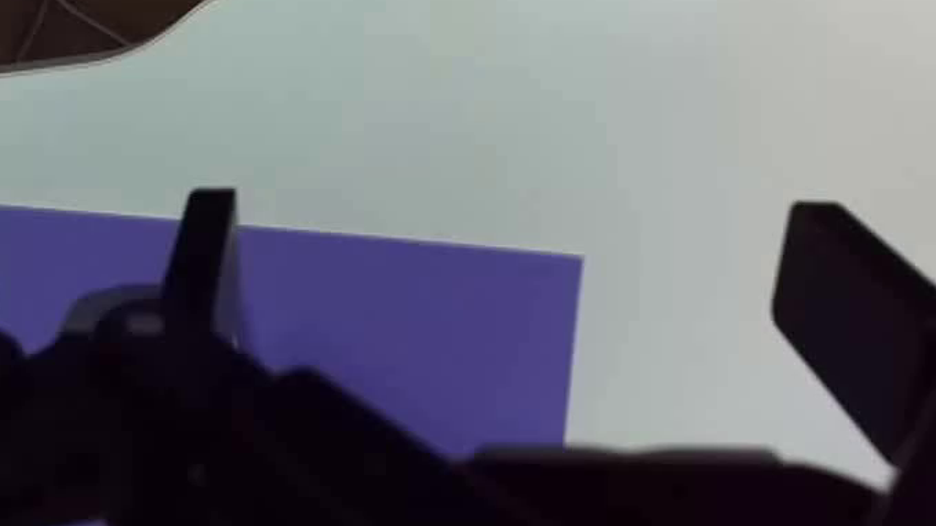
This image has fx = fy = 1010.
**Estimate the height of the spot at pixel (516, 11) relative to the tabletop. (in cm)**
0.0 centimeters

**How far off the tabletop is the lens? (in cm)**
48.6 centimeters

